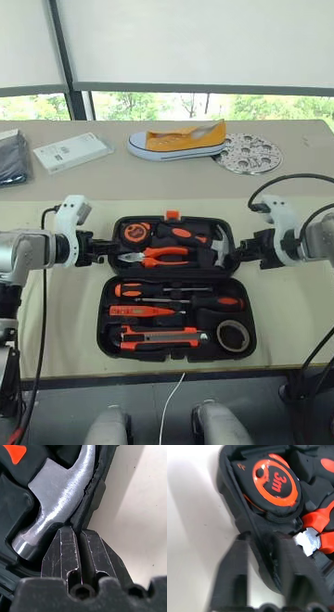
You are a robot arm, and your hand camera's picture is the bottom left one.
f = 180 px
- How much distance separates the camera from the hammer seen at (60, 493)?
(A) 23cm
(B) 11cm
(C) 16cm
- (B) 11cm
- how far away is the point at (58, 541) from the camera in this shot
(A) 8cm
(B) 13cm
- (A) 8cm
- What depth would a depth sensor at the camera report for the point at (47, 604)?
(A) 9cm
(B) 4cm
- (B) 4cm
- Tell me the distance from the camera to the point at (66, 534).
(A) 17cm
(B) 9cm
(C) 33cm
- (B) 9cm
